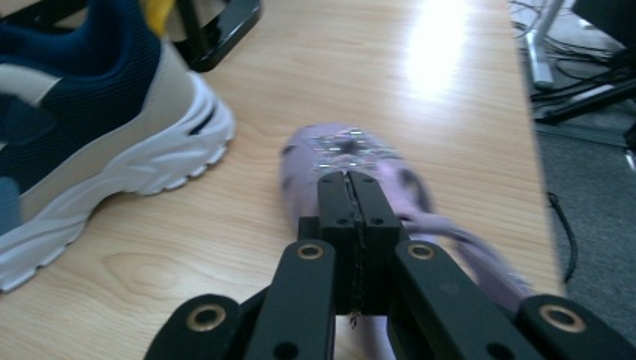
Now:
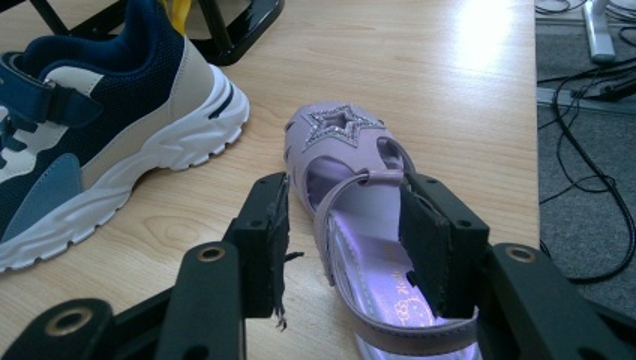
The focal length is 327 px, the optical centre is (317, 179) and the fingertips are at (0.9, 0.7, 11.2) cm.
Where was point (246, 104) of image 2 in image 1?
[231, 120]
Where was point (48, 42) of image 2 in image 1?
out of view
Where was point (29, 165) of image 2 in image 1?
out of view
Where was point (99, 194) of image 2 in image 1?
[44, 226]
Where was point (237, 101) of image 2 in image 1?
[221, 116]
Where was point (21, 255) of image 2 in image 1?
out of view
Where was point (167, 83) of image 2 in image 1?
[141, 92]
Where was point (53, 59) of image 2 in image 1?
out of view
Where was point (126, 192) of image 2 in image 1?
[80, 223]
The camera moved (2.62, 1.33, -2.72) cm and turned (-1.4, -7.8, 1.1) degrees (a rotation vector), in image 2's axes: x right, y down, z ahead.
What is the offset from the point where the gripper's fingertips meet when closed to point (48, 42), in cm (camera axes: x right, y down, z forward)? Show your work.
Match in image 1: out of view, so can't triangulate
Depth ~ 20.1 cm
Right of the camera ~ -16.7 cm
Down from the camera ~ -8.5 cm
From the fingertips = (right, down, depth) - fingertips = (-16.7, -8.5, 20.1) - (0.9, 0.7, 11.2) = (-17.6, -9.2, 8.9) cm
Would closing now pinch that exact spot? no
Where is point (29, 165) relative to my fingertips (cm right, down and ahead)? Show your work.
Match in image 1: out of view, so can't triangulate
Depth ~ 18.6 cm
Right of the camera = (x - centre x) * depth / focal length = (29 - 317) * 18.6 / 327 = -16.4 cm
Down from the camera = (y - centre y) * depth / focal length = (165 - 179) * 18.6 / 327 = -0.8 cm
From the fingertips = (right, down, depth) - fingertips = (-16.4, -0.8, 18.6) - (0.9, 0.7, 11.2) = (-17.3, -1.5, 7.4) cm
Would closing now pinch that exact spot? no
